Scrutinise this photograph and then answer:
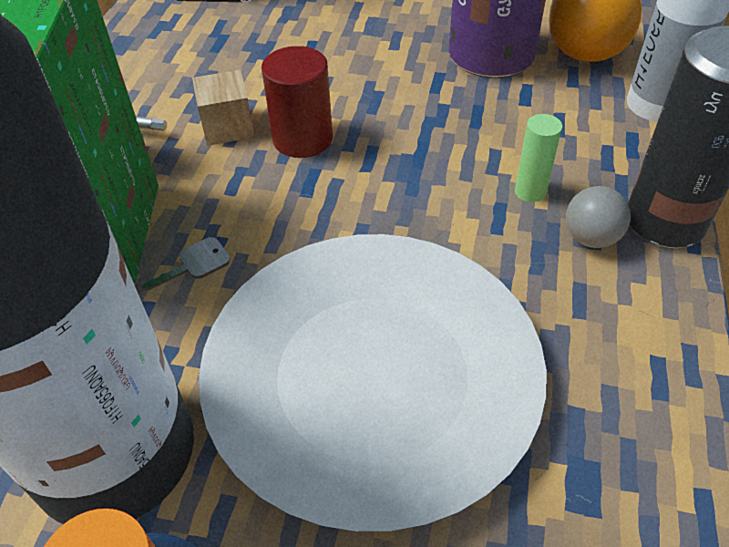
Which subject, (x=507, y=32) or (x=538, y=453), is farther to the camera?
(x=507, y=32)

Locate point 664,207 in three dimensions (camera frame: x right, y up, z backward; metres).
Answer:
(0.187, 0.041, -0.442)

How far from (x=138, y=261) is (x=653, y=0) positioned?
0.53 metres

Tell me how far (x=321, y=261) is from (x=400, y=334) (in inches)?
2.75

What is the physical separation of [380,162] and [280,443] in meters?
0.24

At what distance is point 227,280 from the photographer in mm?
460

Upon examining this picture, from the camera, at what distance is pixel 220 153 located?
54.0cm

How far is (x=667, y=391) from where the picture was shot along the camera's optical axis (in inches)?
15.74

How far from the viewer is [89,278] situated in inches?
10.02

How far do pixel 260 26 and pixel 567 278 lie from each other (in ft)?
1.24

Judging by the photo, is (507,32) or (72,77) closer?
(72,77)

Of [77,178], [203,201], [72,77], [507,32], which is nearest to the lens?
[77,178]

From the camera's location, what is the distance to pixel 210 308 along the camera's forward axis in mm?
445

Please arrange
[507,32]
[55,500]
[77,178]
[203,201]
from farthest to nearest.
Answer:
[507,32], [203,201], [55,500], [77,178]

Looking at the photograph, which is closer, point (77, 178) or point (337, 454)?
point (77, 178)

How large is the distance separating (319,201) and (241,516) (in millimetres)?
228

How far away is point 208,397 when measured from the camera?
0.38 m

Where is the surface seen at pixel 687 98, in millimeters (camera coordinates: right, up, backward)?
(177, 96, -390)

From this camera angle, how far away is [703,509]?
35.6 centimetres

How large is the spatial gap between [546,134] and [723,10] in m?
0.16

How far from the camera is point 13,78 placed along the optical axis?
0.664 feet

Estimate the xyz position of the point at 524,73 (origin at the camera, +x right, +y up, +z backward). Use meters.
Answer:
(0.134, 0.168, -0.597)

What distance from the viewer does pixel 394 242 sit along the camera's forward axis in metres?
0.45
